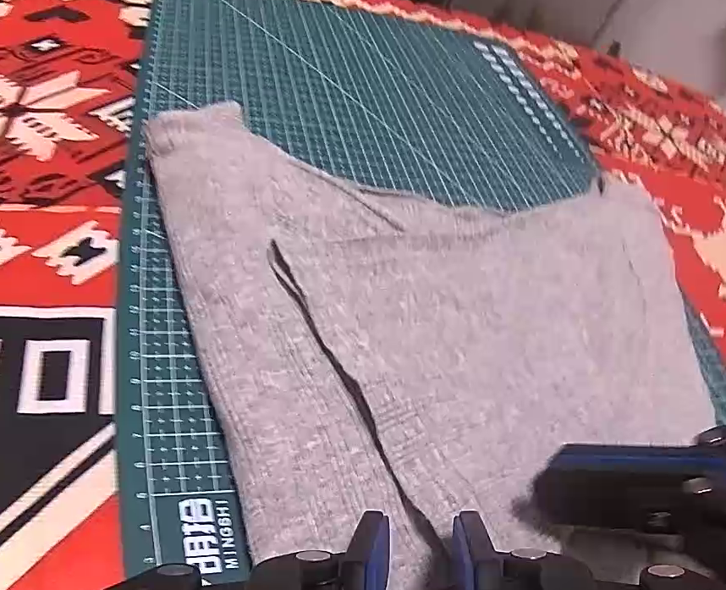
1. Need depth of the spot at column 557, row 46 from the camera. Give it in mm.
575 mm
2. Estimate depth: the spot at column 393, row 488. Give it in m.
0.182 m
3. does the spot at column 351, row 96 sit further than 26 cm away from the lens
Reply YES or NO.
YES
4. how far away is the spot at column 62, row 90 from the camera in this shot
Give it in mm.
297 mm
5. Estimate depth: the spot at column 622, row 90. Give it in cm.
55.0 cm
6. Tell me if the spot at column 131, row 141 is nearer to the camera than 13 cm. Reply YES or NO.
NO
